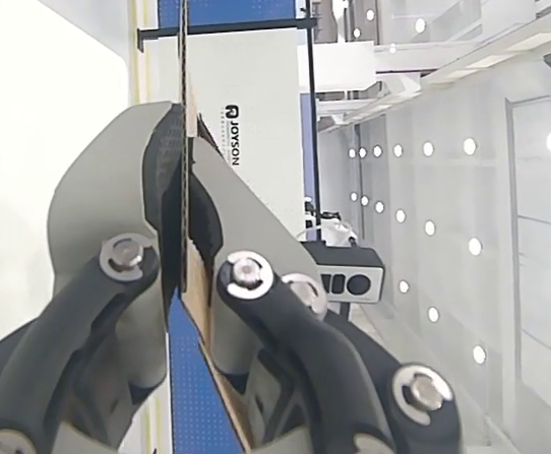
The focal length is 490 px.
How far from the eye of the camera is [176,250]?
11.9 cm

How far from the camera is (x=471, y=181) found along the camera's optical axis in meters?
6.591

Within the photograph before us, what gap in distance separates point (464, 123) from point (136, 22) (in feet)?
16.077

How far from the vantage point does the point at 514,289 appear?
6.247 meters

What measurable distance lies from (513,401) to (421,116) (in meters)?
3.685

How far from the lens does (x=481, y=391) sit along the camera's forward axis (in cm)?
656.8

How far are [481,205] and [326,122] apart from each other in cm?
232.2

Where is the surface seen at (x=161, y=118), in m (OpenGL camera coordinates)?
(-0.029, 0.028, -0.122)

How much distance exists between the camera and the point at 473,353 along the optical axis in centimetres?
676.1

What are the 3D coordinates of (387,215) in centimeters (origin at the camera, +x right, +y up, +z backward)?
(167.9, 19.0, -784.7)

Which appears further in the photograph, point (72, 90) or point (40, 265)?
point (72, 90)

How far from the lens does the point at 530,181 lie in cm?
587.9

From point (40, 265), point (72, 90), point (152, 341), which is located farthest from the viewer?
point (72, 90)

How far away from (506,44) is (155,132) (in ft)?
19.079

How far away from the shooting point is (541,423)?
6001 millimetres

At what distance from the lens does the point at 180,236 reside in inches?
4.70

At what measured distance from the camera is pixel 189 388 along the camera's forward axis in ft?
10.851

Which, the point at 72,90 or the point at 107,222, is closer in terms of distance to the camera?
the point at 107,222

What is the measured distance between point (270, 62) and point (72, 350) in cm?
312.0

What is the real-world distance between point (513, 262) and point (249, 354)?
671.0cm

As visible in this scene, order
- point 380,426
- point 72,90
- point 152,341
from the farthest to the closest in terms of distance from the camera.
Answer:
point 72,90, point 152,341, point 380,426

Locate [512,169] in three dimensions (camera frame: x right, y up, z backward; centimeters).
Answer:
(272.1, 68.7, -607.5)

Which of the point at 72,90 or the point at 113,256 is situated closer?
the point at 113,256
